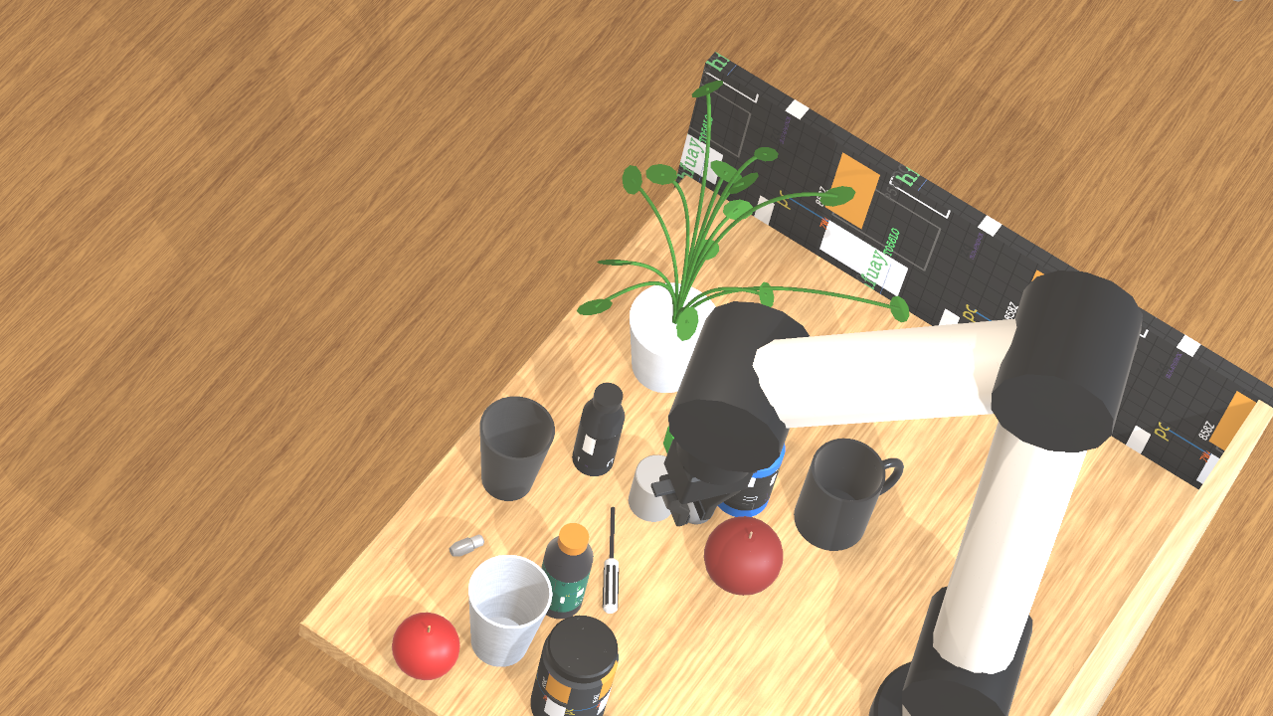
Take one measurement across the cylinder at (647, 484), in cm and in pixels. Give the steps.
Real span ≈ 7.0 cm
Edge pixels: (646, 457), (650, 522)
Apparent span = √((650 − 646)² + (522 − 457)²) = 65 px
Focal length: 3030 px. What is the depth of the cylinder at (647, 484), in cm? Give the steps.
Distance from the camera = focal length × real span ÷ apparent span = 3030 × 7.0 ÷ 65 = 326.3 cm
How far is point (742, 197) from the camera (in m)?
3.412
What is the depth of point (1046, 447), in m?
2.550
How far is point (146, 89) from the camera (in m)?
4.163
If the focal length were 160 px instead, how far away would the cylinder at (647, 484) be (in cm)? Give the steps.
Distance from the camera = focal length × real span ÷ apparent span = 160 × 7.0 ÷ 65 = 17.2 cm
